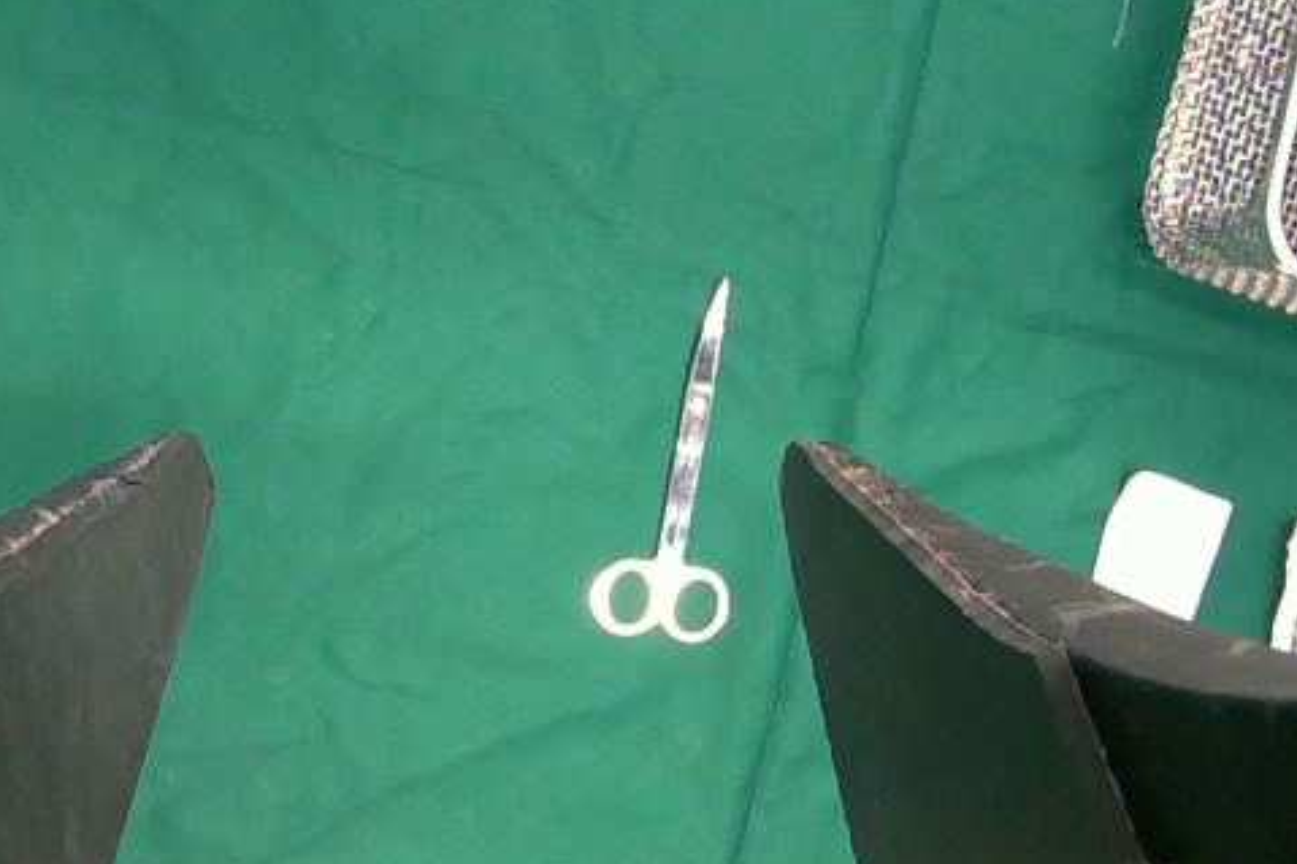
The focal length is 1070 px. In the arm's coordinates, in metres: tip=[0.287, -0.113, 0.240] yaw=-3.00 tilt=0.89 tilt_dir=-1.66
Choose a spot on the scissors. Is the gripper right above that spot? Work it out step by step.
Scissors: at (691, 469)
Spot straight below the gripper: (346, 374)
Error right in the image ≈ 0.127 m
Error up in the image ≈ -0.036 m
Image right, in the arm's axes = (cos(yaw), sin(yaw)) = (cos(-3.00), sin(-3.00)) = (-0.990, -0.141)
Image up, in the arm's axes = (-sin(yaw), cos(yaw)) = (0.141, -0.990)
Move = error right × image right + error up × image up = 0.127 × (-0.990, -0.141) + (-0.036) × (0.141, -0.990) = (-0.131, 0.018) m
Goal = tip + move = (0.287, -0.113) + (-0.131, 0.018) = (0.156, -0.095) m
Length of the move = √((-0.131)² + 0.018²) = 0.132 m
Lined up (within 0.02 m)? 0.132 ≥ 0.02, so no
